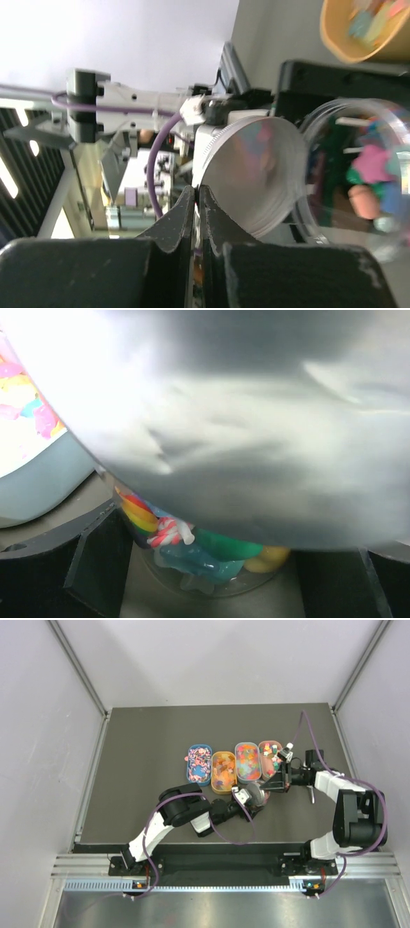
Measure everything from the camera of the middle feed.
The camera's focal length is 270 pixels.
the point at [312, 553] camera range	11 centimeters
the point at [131, 601] camera distance	12 centimeters
the point at [107, 508] range from camera	11 centimeters
the point at [120, 535] depth estimate	12 centimeters
the point at [104, 585] ↔ the point at [3, 540] distance	8 centimeters
farther one between the point at [178, 531] and the point at [3, 540]	the point at [3, 540]
